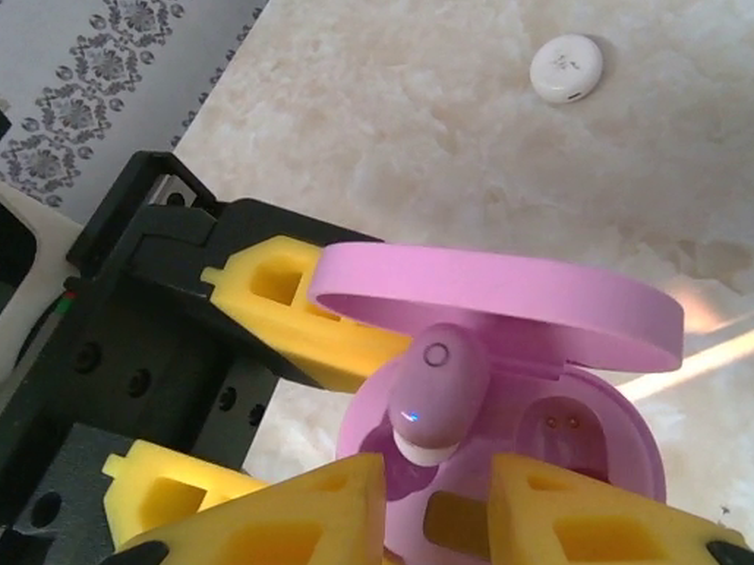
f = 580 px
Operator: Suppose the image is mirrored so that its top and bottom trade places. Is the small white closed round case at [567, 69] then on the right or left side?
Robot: right
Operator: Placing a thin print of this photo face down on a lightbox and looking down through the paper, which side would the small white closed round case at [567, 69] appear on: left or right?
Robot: left
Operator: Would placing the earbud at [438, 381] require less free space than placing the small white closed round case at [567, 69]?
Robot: yes
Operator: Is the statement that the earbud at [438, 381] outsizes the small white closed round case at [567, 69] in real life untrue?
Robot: yes
